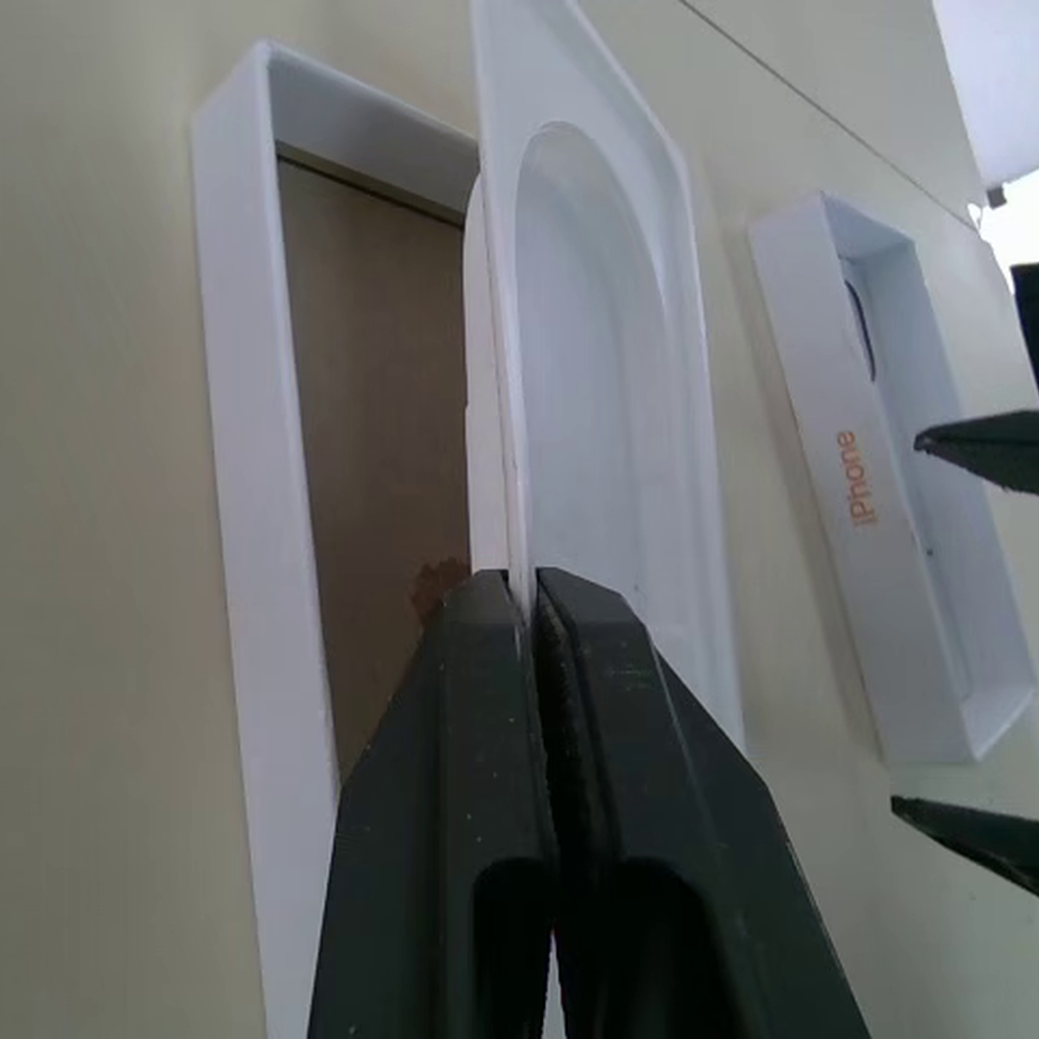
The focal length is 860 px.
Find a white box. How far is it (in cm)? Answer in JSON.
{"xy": [908, 518], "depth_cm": 26.6}
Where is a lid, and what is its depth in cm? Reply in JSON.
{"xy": [592, 325], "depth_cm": 16.7}
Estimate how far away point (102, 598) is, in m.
0.116
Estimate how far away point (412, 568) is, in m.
0.149
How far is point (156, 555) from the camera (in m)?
0.122
